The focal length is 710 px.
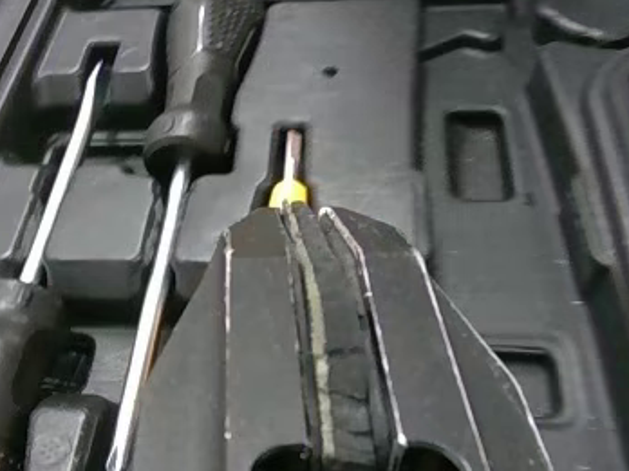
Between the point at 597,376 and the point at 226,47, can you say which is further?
the point at 226,47

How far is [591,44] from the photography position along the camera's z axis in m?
0.182

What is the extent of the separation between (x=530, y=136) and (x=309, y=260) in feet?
0.356

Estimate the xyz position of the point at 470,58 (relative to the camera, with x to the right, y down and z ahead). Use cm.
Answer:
(4.0, -4.6, 18.9)

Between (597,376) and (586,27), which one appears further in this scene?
(586,27)

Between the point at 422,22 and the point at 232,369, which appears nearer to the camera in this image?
the point at 232,369

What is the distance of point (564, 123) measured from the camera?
0.505ft

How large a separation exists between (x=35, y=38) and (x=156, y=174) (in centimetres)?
5.5

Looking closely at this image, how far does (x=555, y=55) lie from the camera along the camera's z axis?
0.553 feet

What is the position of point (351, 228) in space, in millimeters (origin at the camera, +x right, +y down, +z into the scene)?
(4, -1, 81)

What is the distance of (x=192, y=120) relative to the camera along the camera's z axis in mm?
157

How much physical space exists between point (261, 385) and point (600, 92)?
4.76 inches

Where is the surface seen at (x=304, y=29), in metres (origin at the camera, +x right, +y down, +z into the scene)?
(-0.003, -0.053, 0.185)

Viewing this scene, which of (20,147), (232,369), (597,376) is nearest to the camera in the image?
(232,369)

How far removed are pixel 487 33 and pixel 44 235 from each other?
12.4cm

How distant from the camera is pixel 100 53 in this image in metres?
0.185

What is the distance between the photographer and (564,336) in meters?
0.132

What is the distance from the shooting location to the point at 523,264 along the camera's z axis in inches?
5.67

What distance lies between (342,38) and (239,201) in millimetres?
58

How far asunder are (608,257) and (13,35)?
0.487 feet

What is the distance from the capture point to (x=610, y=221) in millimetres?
136

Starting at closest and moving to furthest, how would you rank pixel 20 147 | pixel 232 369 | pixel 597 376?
pixel 232 369 → pixel 597 376 → pixel 20 147

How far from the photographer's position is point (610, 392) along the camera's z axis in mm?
123
